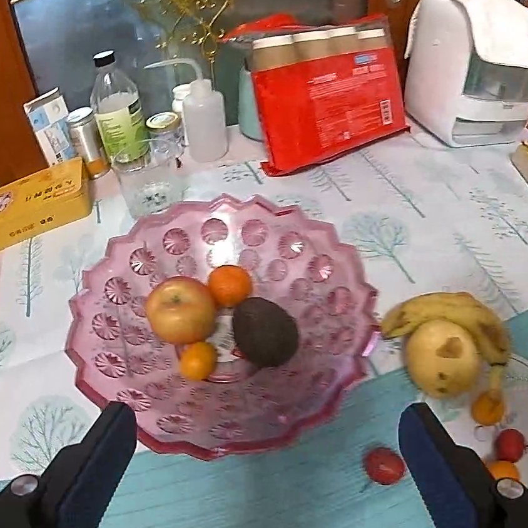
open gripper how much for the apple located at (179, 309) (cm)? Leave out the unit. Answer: 6.3
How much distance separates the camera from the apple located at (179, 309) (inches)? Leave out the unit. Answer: 13.2
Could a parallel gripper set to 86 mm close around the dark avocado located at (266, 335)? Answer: yes
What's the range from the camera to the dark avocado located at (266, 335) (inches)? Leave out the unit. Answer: 12.7
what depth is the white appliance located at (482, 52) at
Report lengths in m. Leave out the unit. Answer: 0.408
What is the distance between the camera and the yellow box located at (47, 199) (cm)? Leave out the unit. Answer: 46.3
